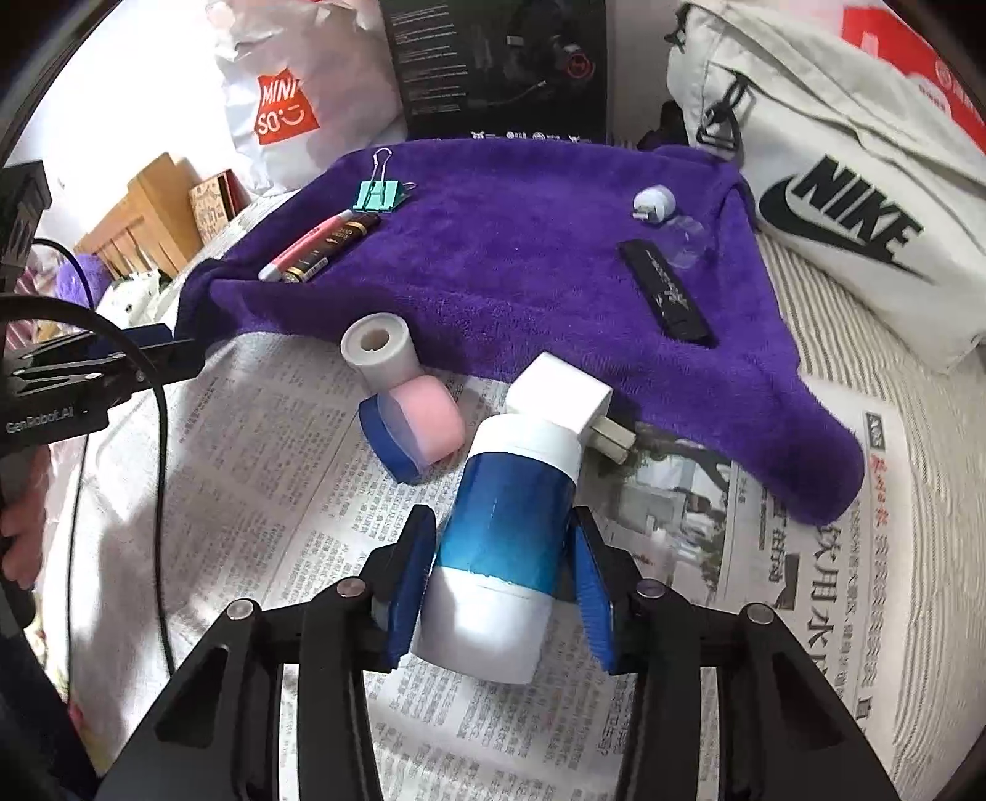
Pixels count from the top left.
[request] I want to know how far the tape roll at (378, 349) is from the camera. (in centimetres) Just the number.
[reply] 14.8
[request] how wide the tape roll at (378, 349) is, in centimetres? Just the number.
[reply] 2.6
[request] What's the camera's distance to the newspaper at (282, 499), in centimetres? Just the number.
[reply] 14.0
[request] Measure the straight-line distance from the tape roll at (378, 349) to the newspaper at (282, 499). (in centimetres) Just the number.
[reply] 7.7
